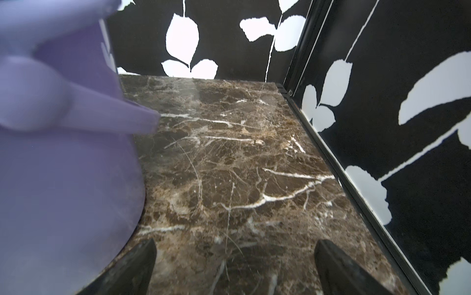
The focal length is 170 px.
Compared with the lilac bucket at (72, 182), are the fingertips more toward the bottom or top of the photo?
Bottom.
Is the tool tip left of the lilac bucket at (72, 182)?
No.
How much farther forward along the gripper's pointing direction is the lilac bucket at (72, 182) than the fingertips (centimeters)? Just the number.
0.6
